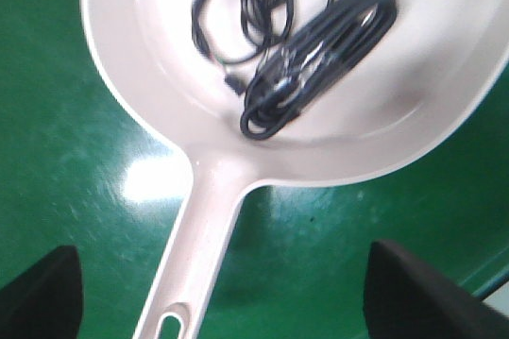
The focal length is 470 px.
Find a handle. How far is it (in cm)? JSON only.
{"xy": [186, 275], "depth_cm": 24.6}
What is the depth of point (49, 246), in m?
0.354
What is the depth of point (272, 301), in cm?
31.2
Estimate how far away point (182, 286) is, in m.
0.247
